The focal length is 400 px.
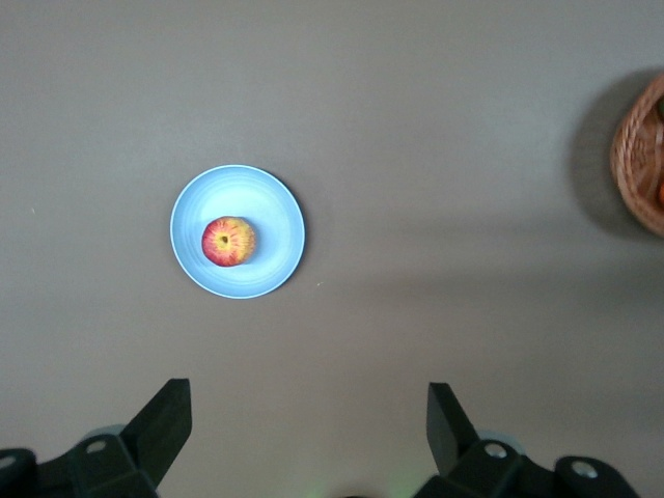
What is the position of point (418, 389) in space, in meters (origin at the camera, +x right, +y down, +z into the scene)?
(0.137, 0.224, 0.661)

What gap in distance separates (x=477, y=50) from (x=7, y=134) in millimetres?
700

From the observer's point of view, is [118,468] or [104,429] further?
[104,429]

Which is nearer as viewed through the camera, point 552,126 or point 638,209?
point 638,209

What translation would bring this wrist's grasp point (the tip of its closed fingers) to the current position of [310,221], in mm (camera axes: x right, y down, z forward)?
(-27, -111, 449)

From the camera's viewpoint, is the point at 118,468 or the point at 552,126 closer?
the point at 118,468

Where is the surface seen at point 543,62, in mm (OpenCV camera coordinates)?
(298, -273, 571)

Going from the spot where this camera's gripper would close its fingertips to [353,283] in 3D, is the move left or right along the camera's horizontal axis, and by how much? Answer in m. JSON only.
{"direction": "right", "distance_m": 0.038}

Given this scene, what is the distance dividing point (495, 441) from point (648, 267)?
68.1cm

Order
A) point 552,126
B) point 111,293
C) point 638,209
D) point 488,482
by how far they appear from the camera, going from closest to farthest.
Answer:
point 488,482
point 638,209
point 552,126
point 111,293

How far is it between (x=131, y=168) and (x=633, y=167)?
2.429 ft

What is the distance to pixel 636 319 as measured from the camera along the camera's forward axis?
0.637 metres

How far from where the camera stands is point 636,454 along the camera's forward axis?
0.678m

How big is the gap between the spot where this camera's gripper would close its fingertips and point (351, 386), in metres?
0.522

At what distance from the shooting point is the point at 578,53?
568 mm

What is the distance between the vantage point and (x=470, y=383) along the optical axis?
0.658 m

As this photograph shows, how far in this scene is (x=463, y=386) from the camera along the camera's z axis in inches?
25.96

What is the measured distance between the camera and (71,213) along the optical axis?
61.4 cm

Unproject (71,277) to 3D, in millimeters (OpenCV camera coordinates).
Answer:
(-418, 38, 631)

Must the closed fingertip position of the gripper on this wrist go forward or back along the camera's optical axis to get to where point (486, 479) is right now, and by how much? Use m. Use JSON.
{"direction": "back", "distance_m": 0.072}

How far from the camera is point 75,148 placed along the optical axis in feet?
1.958

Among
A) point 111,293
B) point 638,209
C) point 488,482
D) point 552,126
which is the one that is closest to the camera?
point 488,482

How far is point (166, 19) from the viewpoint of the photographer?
1.851 feet

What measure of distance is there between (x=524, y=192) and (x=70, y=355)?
2.519ft

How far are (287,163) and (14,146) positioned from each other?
0.411m

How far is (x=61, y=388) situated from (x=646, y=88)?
0.978 m

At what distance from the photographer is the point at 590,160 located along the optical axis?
23.40 inches
